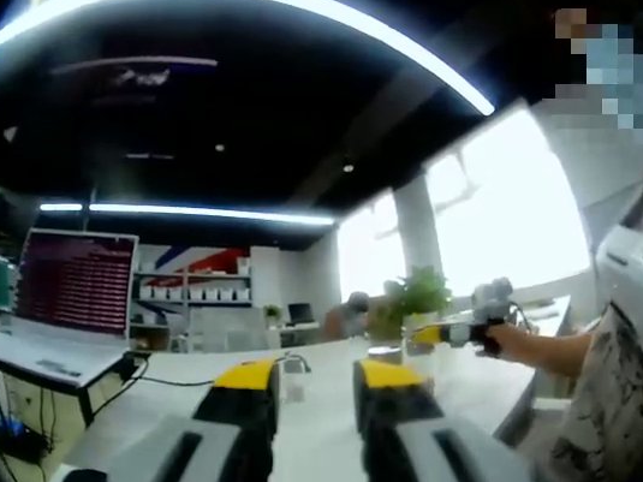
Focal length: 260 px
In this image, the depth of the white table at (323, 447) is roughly 0.26 m.
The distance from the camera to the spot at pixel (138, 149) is 2.44 m.
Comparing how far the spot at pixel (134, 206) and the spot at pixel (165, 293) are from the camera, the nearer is the spot at pixel (134, 206).
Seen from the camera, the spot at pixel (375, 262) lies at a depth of 3.95 m.
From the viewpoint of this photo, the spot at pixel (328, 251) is 5.29 m away.
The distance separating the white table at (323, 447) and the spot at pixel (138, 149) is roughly 3.52 m.
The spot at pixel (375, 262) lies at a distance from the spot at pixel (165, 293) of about 4.15 m.
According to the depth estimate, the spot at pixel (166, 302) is 4.33 m from the camera.
